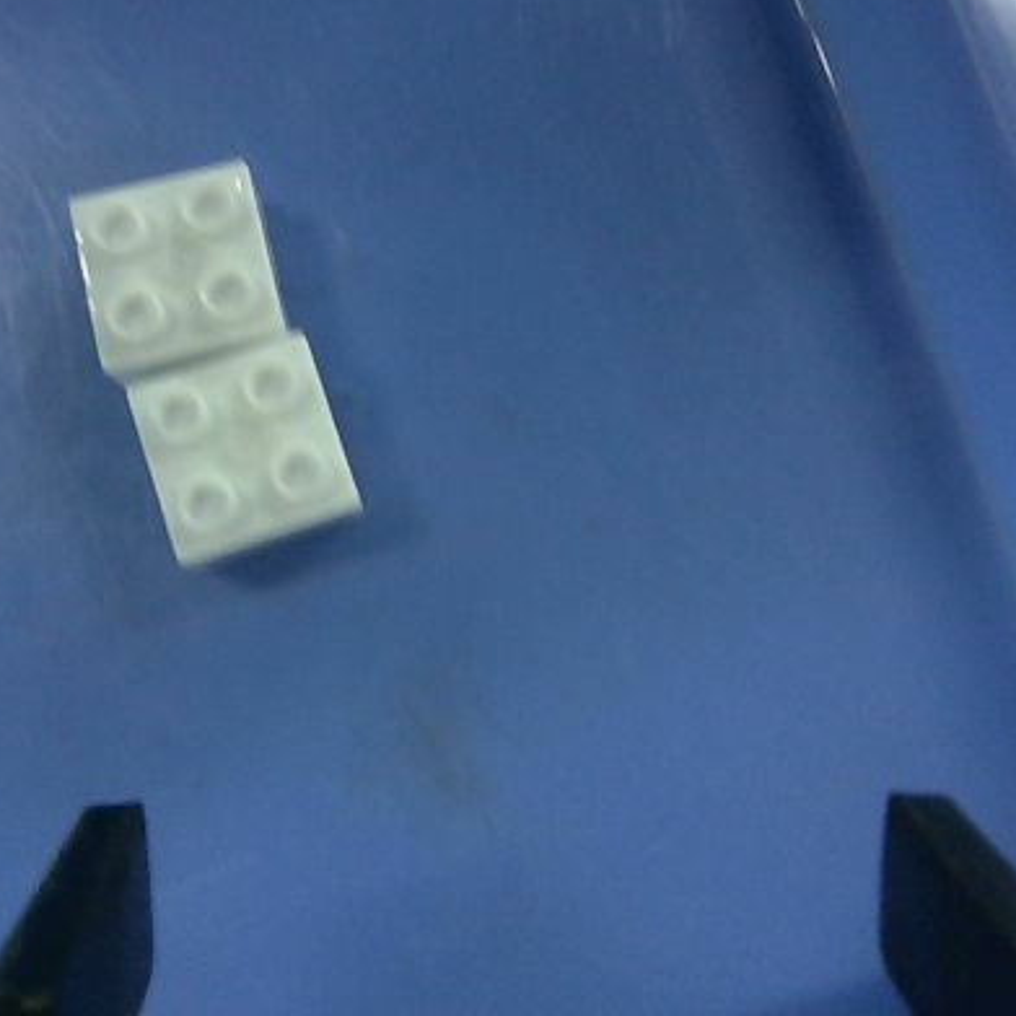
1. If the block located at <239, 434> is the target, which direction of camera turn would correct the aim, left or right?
left
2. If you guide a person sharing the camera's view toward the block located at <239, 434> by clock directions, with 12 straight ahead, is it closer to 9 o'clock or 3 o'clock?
9 o'clock
